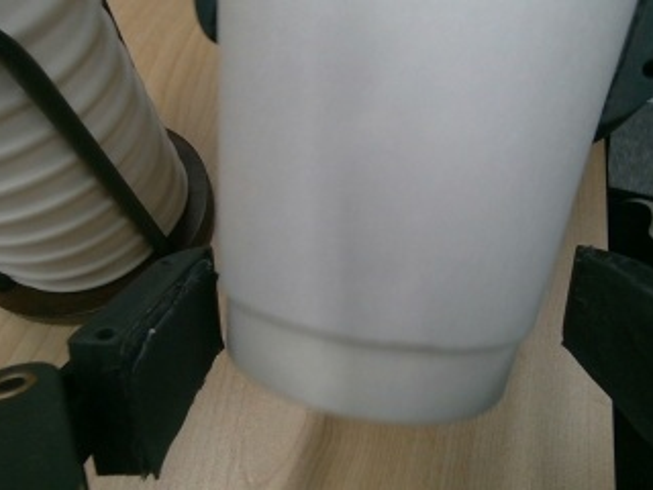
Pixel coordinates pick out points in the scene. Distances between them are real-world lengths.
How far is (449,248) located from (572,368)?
132mm

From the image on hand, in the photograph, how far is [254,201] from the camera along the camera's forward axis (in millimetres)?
89

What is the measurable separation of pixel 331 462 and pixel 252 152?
124 mm

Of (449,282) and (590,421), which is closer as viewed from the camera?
(449,282)

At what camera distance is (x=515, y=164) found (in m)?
0.077

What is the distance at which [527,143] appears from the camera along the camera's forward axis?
7.6cm

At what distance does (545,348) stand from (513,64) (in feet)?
0.473

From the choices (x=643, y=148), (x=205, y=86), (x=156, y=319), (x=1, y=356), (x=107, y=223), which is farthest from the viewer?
(x=643, y=148)

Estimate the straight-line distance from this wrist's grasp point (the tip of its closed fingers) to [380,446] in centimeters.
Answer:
8.5

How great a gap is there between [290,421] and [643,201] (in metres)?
0.297

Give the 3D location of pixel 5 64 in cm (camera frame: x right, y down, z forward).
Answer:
(-7.2, -4.0, 10.2)

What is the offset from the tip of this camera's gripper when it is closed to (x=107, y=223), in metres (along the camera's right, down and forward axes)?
(-0.092, -0.015, 0.048)

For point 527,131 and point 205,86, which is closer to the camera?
point 527,131

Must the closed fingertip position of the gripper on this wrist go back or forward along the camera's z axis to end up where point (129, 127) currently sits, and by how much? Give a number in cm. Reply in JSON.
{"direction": "forward", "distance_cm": 3.8}

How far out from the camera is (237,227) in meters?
0.094

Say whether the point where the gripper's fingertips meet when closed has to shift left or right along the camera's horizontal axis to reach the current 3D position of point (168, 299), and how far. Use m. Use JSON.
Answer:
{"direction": "left", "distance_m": 0.042}

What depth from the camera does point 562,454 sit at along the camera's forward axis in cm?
16.0

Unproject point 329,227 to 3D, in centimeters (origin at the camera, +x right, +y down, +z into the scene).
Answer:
(0.1, -0.3, 8.3)

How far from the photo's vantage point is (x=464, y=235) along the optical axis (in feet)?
0.263

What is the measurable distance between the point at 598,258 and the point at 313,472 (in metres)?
0.125

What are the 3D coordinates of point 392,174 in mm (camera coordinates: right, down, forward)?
(12, -12, 77)

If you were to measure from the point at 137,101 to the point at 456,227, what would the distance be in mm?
126

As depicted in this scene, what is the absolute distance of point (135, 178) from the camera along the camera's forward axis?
0.160 metres

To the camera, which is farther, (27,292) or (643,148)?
(643,148)

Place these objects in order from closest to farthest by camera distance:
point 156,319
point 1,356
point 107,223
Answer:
1. point 156,319
2. point 107,223
3. point 1,356

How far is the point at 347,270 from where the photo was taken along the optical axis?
0.085 meters

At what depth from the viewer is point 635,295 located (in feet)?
0.242
